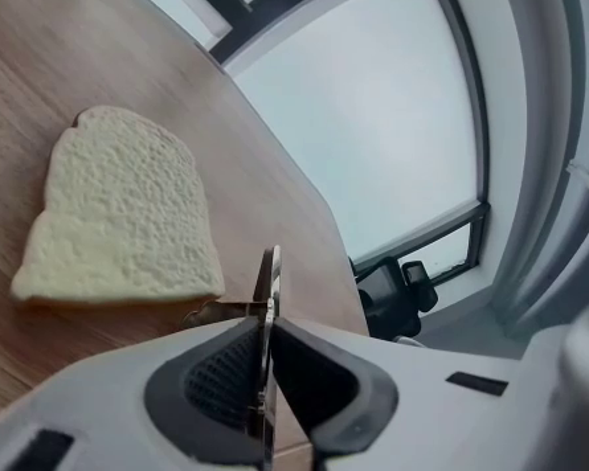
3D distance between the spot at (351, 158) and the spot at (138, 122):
108.0 cm
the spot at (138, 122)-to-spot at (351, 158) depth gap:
93.5 cm
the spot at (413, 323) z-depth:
117.7 cm
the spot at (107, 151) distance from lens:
7.5 cm
